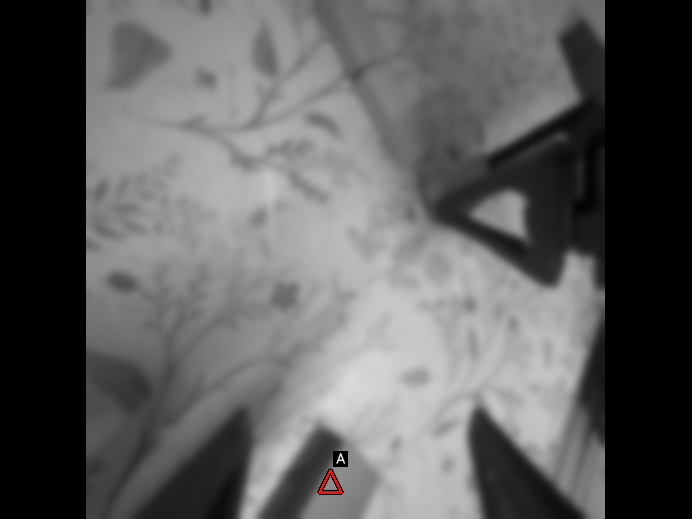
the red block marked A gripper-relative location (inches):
0 to the left, 2 down, 0 forward
